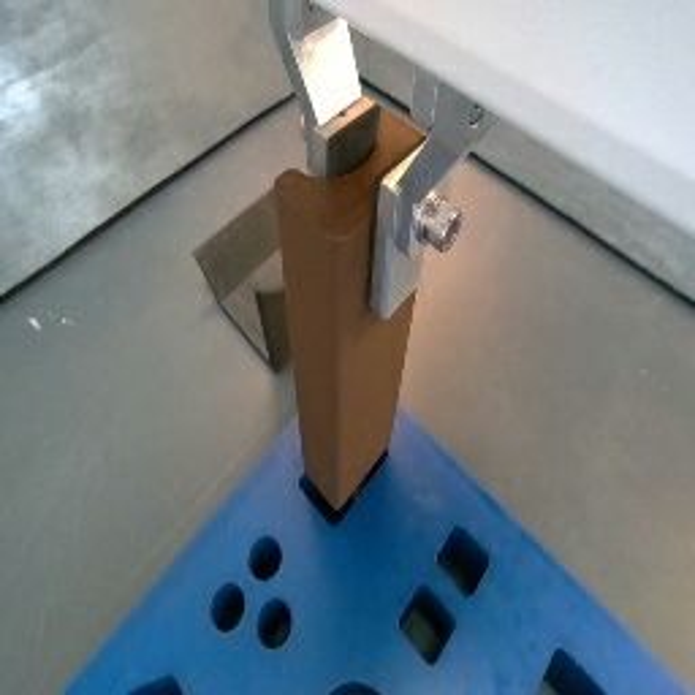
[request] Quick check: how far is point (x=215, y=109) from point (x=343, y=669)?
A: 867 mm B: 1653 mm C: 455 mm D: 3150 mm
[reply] C: 455 mm
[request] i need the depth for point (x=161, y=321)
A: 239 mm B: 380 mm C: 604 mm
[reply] B: 380 mm
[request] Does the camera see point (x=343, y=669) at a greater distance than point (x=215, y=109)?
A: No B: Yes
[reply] A: No
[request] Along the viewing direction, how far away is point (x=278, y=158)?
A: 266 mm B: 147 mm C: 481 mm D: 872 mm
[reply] C: 481 mm
